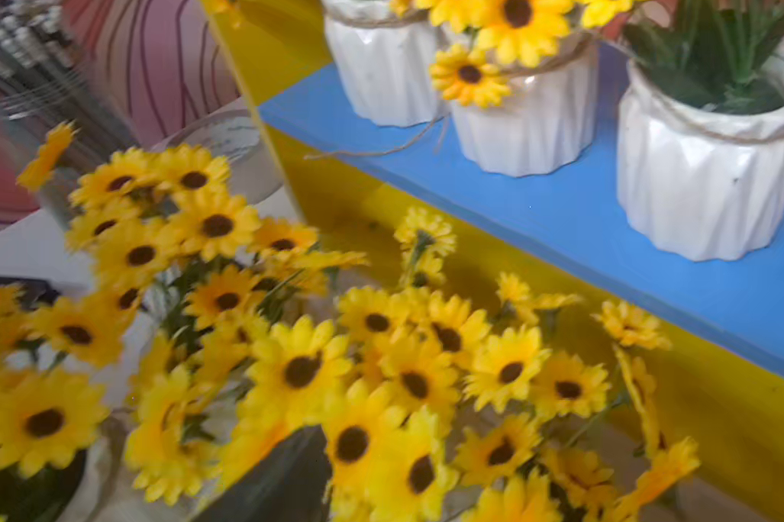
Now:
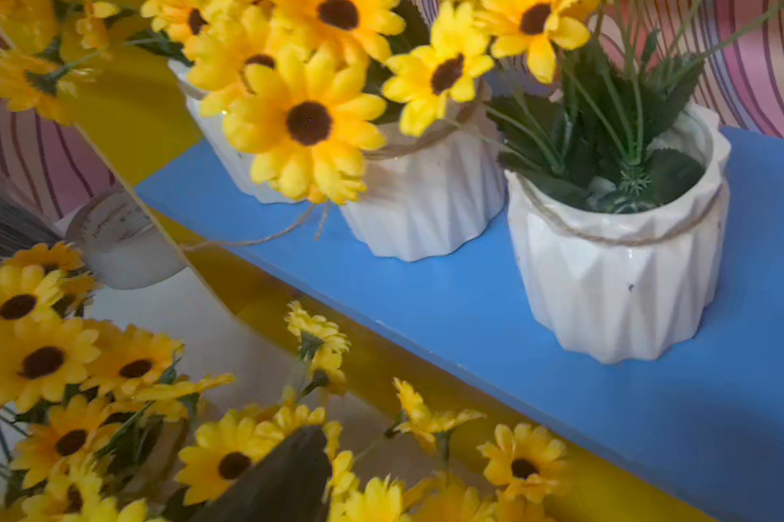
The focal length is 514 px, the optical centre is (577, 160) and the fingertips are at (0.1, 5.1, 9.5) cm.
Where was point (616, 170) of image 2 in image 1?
[722, 91]
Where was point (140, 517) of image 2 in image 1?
[331, 332]
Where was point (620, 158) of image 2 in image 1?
[728, 77]
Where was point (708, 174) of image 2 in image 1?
out of view
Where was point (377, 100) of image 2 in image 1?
out of view
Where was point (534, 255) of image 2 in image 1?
[651, 154]
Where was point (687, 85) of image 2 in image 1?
[779, 29]
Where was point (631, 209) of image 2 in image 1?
[743, 113]
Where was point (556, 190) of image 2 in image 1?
[682, 94]
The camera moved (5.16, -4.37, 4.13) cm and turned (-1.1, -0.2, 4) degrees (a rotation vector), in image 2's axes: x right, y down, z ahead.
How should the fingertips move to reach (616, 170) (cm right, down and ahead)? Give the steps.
Match in image 1: (722, 91)
Lens distortion: small
With the camera's turn undone = (722, 91) rotated by (1.1, 0.2, -4) degrees = (719, 71)
Shift in x = 719 − 616 = 103 px
Pixels from centre = 719 − 577 = 142 px
Depth = (focal length × move right − pixels from centre × move ahead) ÷ shift = (514 × 5.16 − 142 × 4.13) ÷ 103 = (2652.24 − 586.46) ÷ 103 = 2065.78 ÷ 103 = 20.1 cm
Right of the camera = (x − centre x) × depth ÷ focal length = (616 − 577) × 20.1 ÷ 514 = 1.5 cm
Down from the camera = (y − centre y) × depth ÷ focal length = (170 − 160) × 20.1 ÷ 514 = 0.4 cm
Offset = (right, down, depth) − fingertips = (1.5, 0.4, 20.1) − (0.1, 5.1, 9.5) = (1.4, -4.7, 10.6) cm
If I closed now, would that point be between the fingertips? no
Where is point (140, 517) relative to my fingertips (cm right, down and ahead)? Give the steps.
Match in image 1: (331, 332)
Lens distortion: small
With the camera's turn undone = (331, 332) rotated by (1.1, 0.2, -4) degrees = (347, 337)
Shift in x = 347 − 140 = 207 px
Pixels from centre = 347 − 577 = -230 px
Depth = (focal length × move right − pixels from centre × move ahead) ÷ shift = (514 × 5.16 − (-230) × 4.13) ÷ 207 = (2652.24 − (-949.9)) ÷ 207 = 3602.14 ÷ 207 = 17.4 cm
Right of the camera ≈ -14.8 cm
Down from the camera ≈ 11.3 cm
Offset = (right, down, depth) − fingertips = (-14.8, 11.3, 17.4) − (0.1, 5.1, 9.5) = (-14.9, 6.2, 7.9) cm
If I closed now, would that point be between the fingertips? no
